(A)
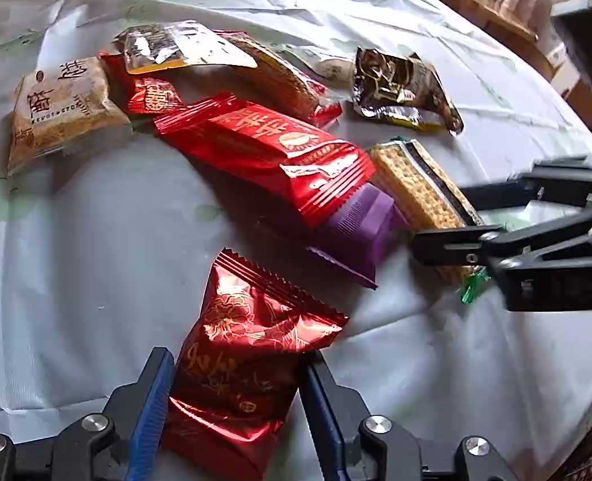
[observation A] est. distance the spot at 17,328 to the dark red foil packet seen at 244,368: 104 millimeters
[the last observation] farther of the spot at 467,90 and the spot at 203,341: The spot at 467,90
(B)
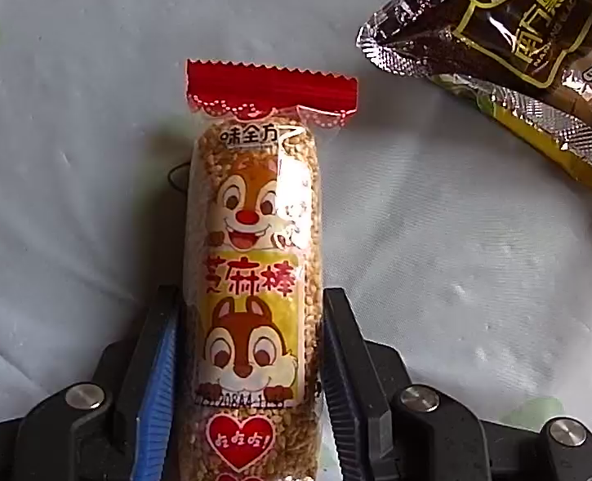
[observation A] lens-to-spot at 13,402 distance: 93 millimeters
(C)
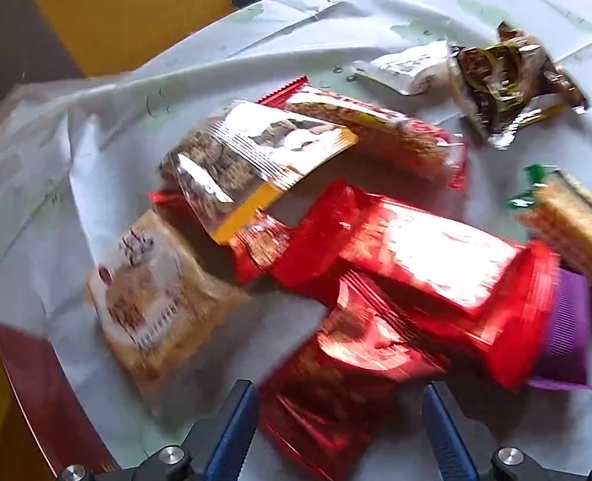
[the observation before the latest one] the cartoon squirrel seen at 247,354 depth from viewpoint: 100 millimeters
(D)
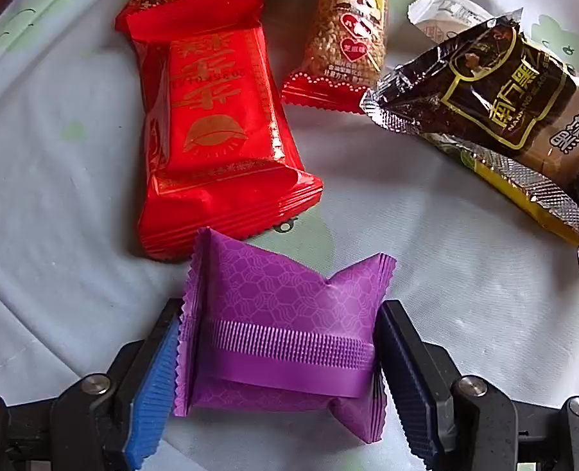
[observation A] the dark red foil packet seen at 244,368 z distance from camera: 99 millimeters
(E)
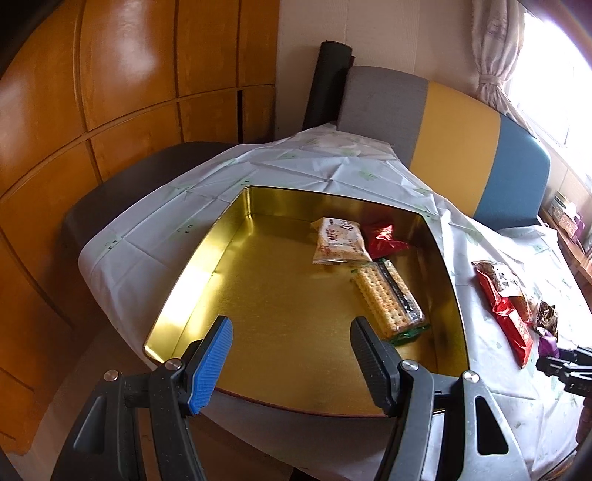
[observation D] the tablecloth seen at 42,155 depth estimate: 143 millimeters
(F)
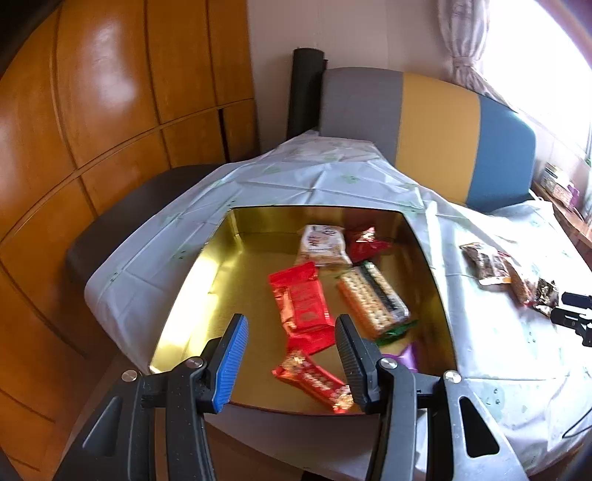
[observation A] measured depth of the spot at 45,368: 106 millimeters
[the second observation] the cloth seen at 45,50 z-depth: 136 millimeters
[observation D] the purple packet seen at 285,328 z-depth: 98 millimeters
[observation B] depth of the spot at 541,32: 124 millimeters
